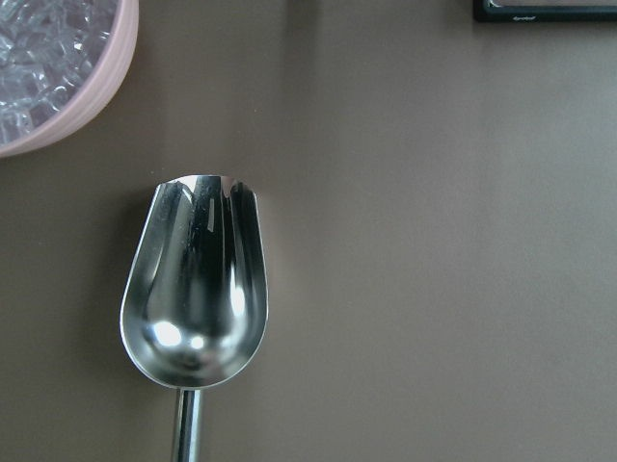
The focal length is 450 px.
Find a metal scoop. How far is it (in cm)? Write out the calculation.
Pixel: (194, 315)
Endpoints: (124, 300), (262, 334)
Apparent size = √((262 - 124)² + (334 - 300)²) = 142 px
Physical size ≈ 9.6 cm
Depth = focal length · physical size / apparent size = 450 · 9.6 / 142 = 30.4 cm
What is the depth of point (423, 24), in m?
0.334
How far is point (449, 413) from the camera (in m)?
0.344
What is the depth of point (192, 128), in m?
0.332
